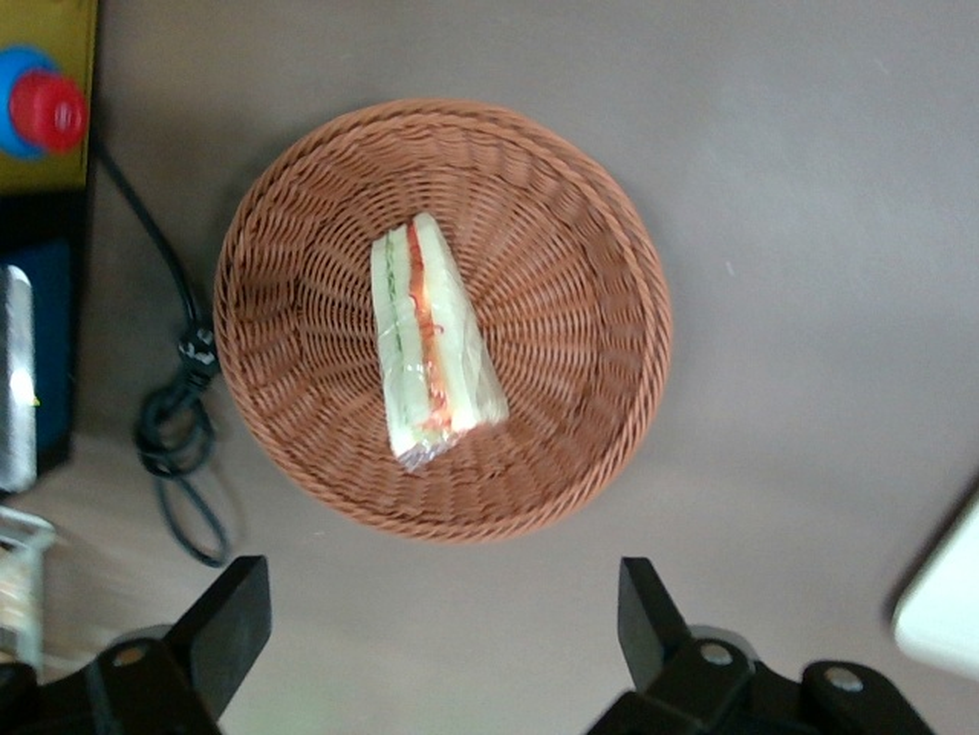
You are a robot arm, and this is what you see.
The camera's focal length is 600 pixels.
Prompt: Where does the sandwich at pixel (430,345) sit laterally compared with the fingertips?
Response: left 0.023 metres

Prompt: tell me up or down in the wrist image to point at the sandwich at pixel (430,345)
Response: up

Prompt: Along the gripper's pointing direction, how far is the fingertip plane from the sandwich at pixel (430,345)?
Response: roughly 0.182 metres

